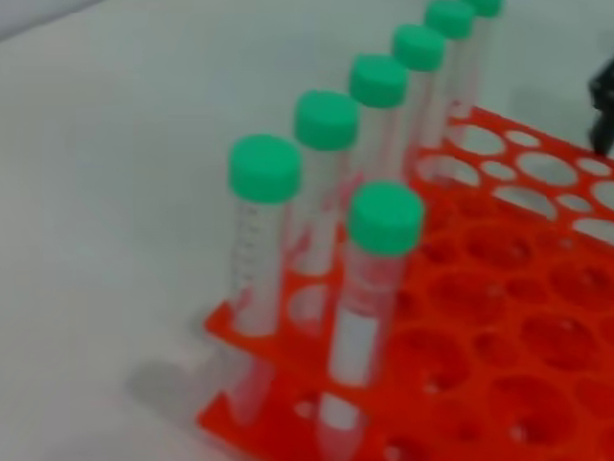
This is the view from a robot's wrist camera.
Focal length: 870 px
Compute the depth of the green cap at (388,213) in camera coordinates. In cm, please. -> 23.3 centimeters
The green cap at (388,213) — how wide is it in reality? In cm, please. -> 2.0 centimeters
